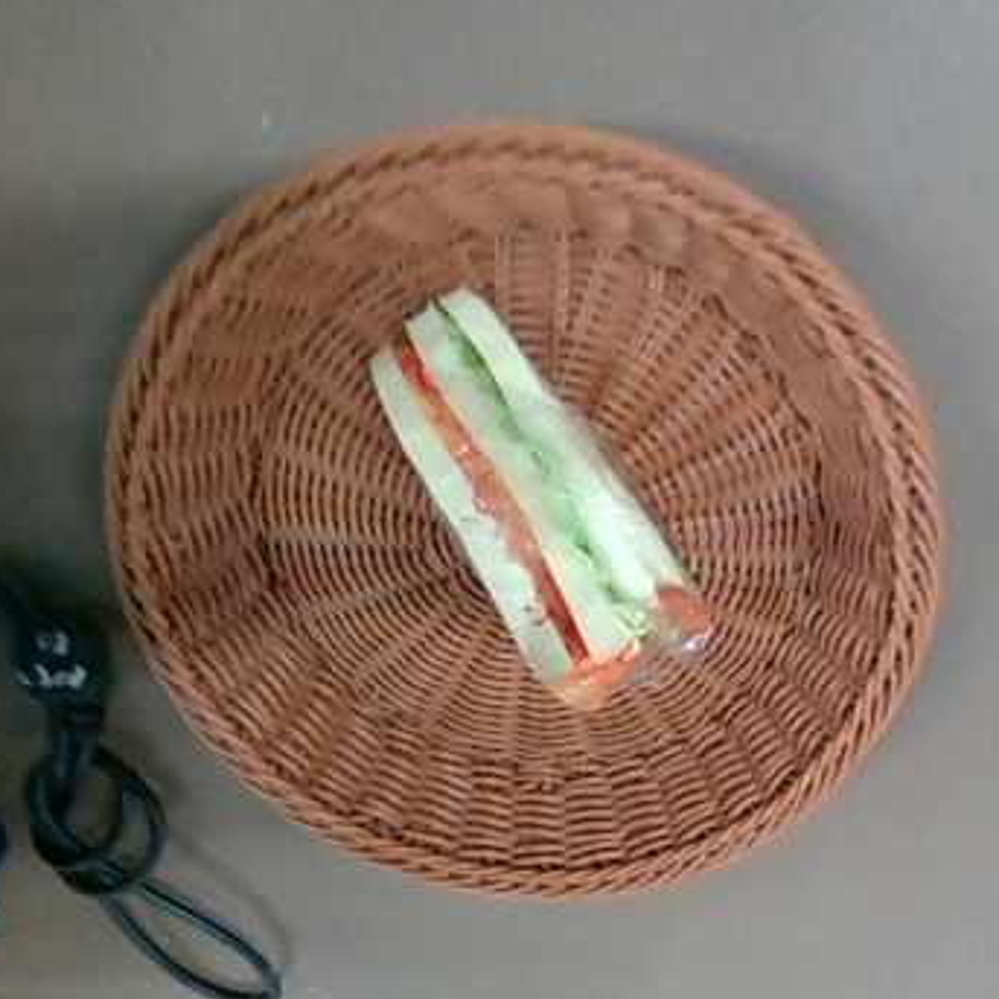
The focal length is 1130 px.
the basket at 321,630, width 11.3 in.
